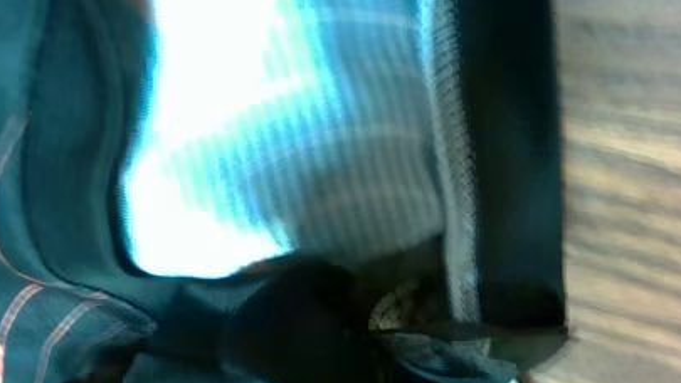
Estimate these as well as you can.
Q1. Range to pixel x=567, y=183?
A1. About 0.116 meters.

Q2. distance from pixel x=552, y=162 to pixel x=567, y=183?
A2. About 0.008 meters.

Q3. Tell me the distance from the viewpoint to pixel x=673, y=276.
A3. About 0.121 meters.

